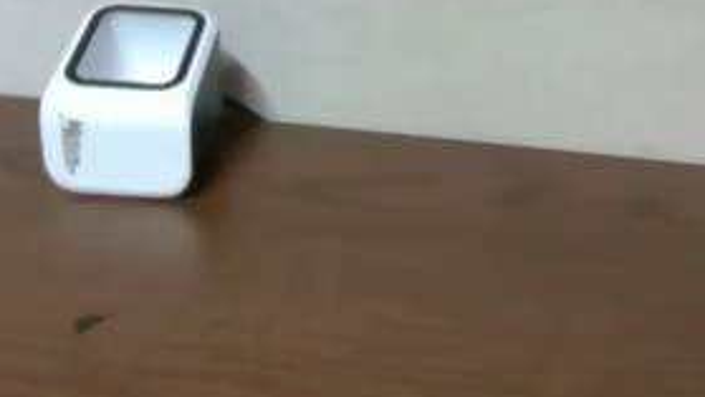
> Could you estimate how much farther pixel column 627, row 125 is from the camera than pixel column 256, row 378? Tell me briefly.
Something like 208 mm.
> Could you estimate how much farther pixel column 382, row 130 is from the camera than pixel column 11, row 367? Tell me briefly.
Something like 243 mm.
> Is pixel column 468, row 231 less than 1100 mm from the camera?
yep
> How far does pixel column 663, row 216 lie from the point of view of this shot? Tell me briefly.
Estimated at 512 mm.
> In this picture, how far from the camera is pixel column 87, row 163? Answer in a sentence.
Pixel column 87, row 163 sits about 513 mm away.
